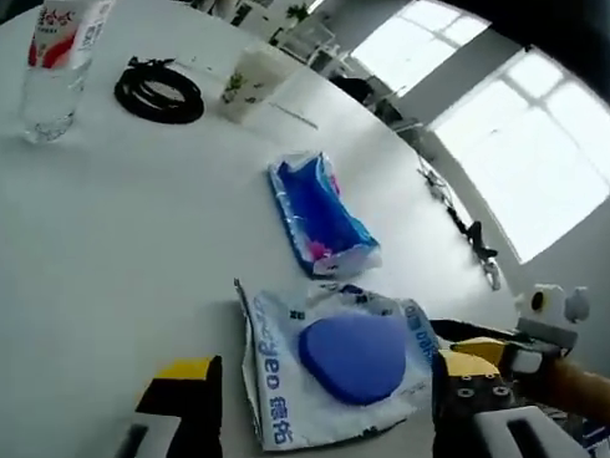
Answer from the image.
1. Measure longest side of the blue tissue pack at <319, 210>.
14.6 cm
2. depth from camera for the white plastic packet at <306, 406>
14.5 cm
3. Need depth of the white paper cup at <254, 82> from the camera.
25.2 cm
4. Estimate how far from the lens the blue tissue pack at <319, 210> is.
26.6 cm
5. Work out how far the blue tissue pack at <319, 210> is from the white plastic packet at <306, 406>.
18.3 cm
